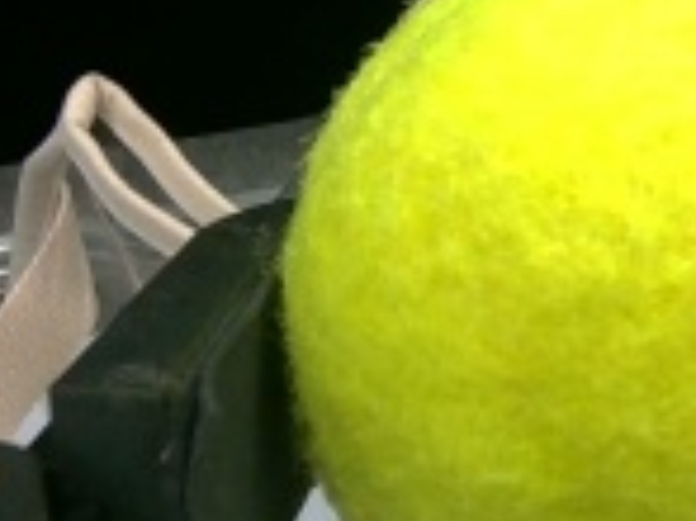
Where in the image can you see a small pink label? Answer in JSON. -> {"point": null}
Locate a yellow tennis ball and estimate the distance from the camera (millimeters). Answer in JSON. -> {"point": [679, 319], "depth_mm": 61}
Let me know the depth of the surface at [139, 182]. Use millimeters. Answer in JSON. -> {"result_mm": 265}
